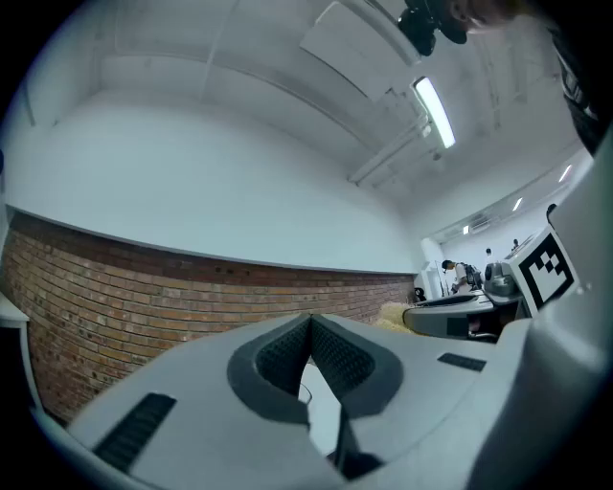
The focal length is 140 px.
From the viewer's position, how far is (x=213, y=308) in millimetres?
713

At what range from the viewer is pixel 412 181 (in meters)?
2.528

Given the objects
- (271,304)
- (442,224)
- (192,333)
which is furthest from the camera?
(442,224)

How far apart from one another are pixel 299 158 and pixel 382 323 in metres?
1.732

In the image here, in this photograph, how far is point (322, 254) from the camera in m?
1.171

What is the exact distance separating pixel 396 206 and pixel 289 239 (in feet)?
9.987

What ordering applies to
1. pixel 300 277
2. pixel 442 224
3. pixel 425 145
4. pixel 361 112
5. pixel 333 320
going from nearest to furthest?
pixel 333 320 → pixel 300 277 → pixel 361 112 → pixel 425 145 → pixel 442 224

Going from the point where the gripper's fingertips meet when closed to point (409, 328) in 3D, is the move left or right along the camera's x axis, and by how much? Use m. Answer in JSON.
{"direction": "right", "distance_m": 0.114}

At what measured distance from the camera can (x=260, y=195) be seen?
3.373 ft

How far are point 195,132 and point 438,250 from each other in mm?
5717

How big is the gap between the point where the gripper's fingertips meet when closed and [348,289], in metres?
1.391

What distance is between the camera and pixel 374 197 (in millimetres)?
2363

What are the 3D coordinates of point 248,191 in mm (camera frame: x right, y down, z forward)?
(-438, -378, 983)

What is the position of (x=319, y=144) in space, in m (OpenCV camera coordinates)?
(0.152, -1.376, 1.788)

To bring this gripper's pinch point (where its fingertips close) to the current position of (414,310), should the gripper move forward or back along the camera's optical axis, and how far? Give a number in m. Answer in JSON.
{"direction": "forward", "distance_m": 0.031}

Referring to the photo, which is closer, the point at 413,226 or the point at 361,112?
the point at 361,112

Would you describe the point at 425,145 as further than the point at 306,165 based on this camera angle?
Yes

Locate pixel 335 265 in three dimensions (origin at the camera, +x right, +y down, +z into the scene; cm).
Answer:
(23.2, 18.9, 121.0)

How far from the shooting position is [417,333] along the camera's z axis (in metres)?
0.132

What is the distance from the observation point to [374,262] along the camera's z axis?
1598 mm

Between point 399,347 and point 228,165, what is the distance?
1.297 meters

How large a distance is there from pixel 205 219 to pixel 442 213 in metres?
3.710

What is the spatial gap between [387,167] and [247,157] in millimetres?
2278

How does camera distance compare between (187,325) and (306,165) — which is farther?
(306,165)

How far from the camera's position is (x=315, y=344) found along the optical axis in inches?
3.73

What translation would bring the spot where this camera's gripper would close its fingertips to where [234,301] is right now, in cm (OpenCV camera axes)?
(-46.4, 30.8, 68.8)

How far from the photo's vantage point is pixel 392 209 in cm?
272.6
